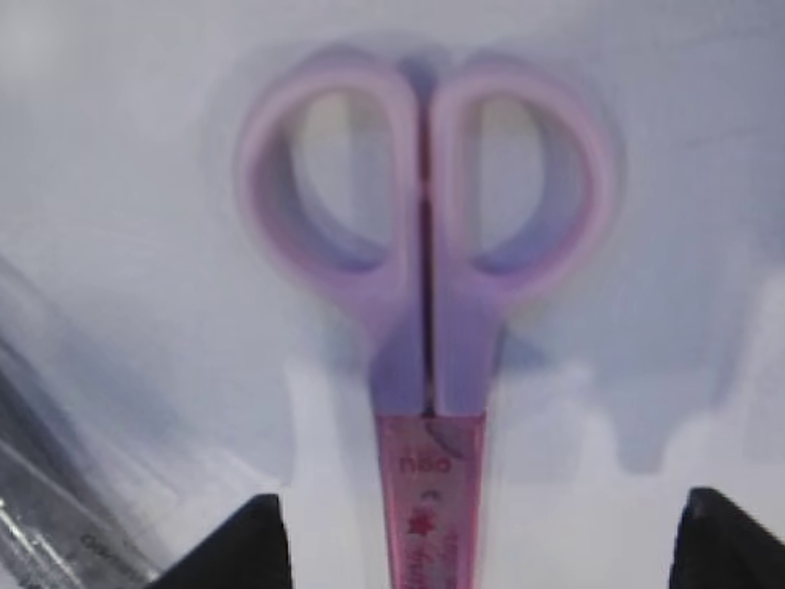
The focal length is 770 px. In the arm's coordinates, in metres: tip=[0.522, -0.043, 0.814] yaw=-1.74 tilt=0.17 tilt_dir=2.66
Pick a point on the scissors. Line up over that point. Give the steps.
Scissors: pixel (429, 412)
Where the gripper would land: (479, 459)
Gap right in the picture ≈ -0.008 m
Gap up in the picture ≈ 0.010 m
Picture right, in the arm's axes = (cos(yaw), sin(yaw)) = (cos(-1.74), sin(-1.74)) = (-0.168, -0.986)
Picture up, in the arm's axes = (-sin(yaw), cos(yaw)) = (0.986, -0.168)
Move = gap right × picture right + gap up × picture up = -0.008 × (-0.168, -0.986) + 0.010 × (0.986, -0.168) = (0.011, 0.006) m
Goal = tip + move = (0.522, -0.043) + (0.011, 0.006) = (0.533, -0.037) m
Length of the move = √(0.011² + 0.006²) = 0.013 m
Lined up to begin with (within 0.02 m)? 0.013 < 0.02, so yes
